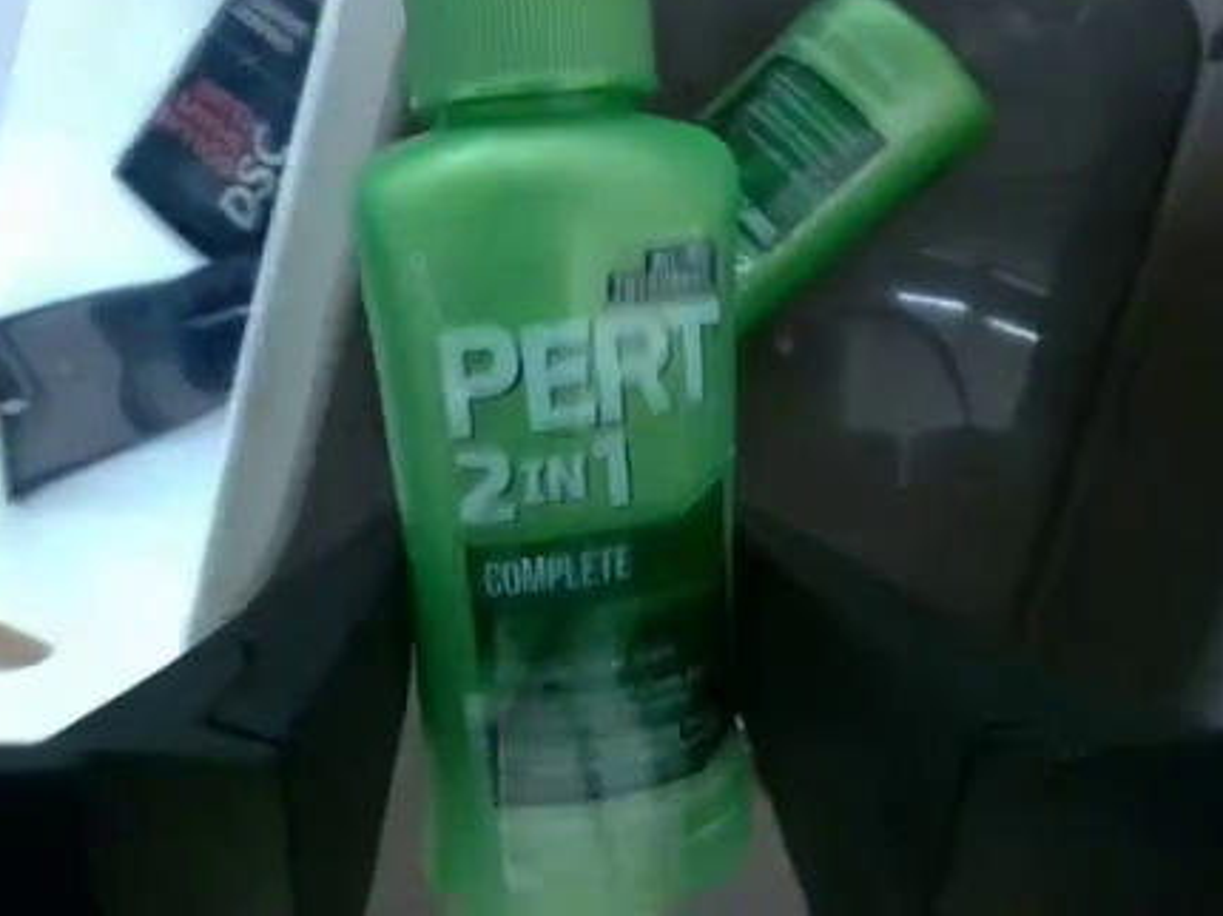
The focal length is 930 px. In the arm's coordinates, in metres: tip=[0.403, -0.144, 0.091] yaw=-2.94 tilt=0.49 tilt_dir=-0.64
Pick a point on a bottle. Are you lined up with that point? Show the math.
Bottle: pixel (544, 214)
Spot straight below the gripper: (579, 559)
Offset right in the picture: about 0.005 m (measured parallel to the ground, though from here the point appears left of the landing spot)
Offset up in the picture: about 0.034 m
Picture right, in the arm's axes = (cos(yaw), sin(yaw)) = (cos(-2.94), sin(-2.94)) = (-0.980, -0.200)
Picture up, in the arm's axes = (-sin(yaw), cos(yaw)) = (0.200, -0.980)
Move = offset right * picture right + offset up * picture up = 0.005 * (-0.980, -0.200) + 0.034 * (0.200, -0.980) = (0.002, -0.034) m
Target = tip + move = (0.403, -0.144) + (0.002, -0.034) = (0.405, -0.178) m
Distance to move = sqrt(0.002^2 + (-0.034)^2) = 0.034 m
Lined up (within 0.02 m)? 0.034 >= 0.02, so no
